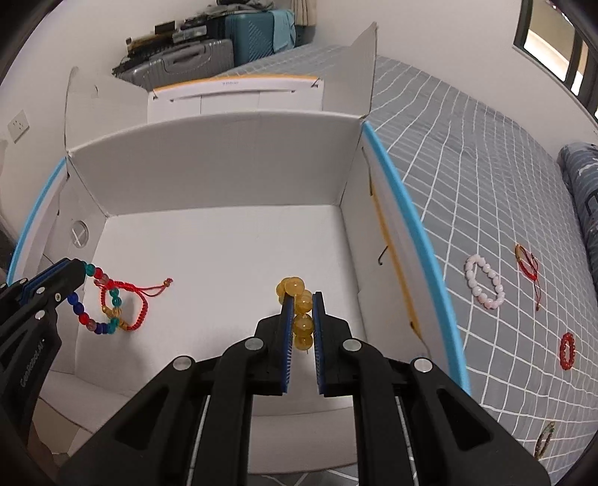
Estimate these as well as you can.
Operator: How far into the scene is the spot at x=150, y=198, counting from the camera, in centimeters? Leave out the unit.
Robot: 23
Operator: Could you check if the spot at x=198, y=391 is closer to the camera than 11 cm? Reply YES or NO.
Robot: YES
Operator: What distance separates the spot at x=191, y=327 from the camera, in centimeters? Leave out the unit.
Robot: 18
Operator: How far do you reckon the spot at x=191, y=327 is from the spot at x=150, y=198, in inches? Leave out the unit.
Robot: 6
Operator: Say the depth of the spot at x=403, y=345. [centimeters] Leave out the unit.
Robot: 13
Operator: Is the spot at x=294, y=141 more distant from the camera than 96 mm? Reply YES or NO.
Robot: YES
